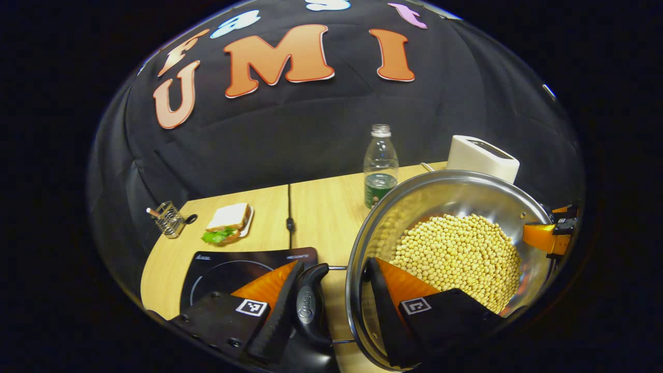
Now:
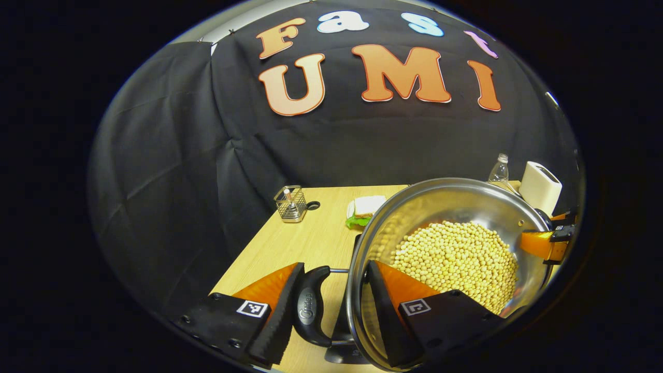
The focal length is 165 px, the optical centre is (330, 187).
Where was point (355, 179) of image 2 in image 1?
[238, 185]
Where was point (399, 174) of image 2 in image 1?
[281, 171]
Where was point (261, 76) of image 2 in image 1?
[154, 93]
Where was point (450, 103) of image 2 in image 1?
[333, 79]
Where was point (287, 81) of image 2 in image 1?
[170, 94]
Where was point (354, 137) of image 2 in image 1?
[224, 140]
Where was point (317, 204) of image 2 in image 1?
[195, 217]
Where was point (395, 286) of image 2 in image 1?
on the gripper
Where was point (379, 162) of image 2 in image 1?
[256, 163]
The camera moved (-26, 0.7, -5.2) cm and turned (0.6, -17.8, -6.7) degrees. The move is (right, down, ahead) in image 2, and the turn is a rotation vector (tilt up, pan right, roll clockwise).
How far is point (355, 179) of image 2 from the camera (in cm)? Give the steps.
Same point in image 1: (238, 185)
Lens distortion: too large to triangulate
Depth by eye ~ 69.0 cm
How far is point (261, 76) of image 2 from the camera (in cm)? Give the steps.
Same point in image 1: (154, 93)
Lens distortion: too large to triangulate
Depth by eye ~ 47.6 cm
